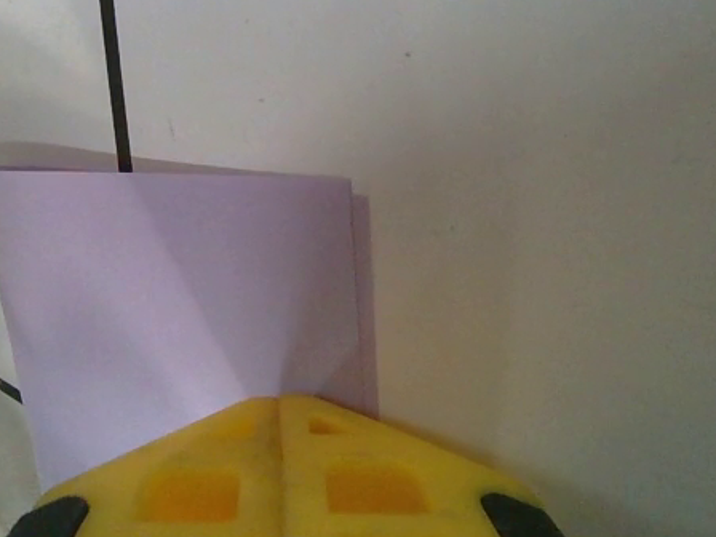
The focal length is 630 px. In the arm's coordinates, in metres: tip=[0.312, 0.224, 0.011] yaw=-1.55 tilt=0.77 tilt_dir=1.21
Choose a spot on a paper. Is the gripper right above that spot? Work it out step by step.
Paper: pixel (173, 286)
Spot straight below the gripper: (288, 424)
Offset right in the picture ~ -0.024 m
Offset up in the picture ~ 0.017 m
Picture right, in the arm's axes = (cos(yaw), sin(yaw)) = (cos(-1.55), sin(-1.55)) = (0.021, -1.000)
Picture up, in the arm's axes = (-sin(yaw), cos(yaw)) = (1.000, 0.021)
Move = offset right * picture right + offset up * picture up = -0.024 * (0.021, -1.000) + 0.017 * (1.000, 0.021) = (0.016, 0.024) m
New position = tip + move = (0.312, 0.224) + (0.016, 0.024) = (0.328, 0.248) m
Distance to move = sqrt(0.016**2 + 0.024**2) = 0.029 m
Lined up (within 0.02 m)? 0.029 >= 0.02, so no
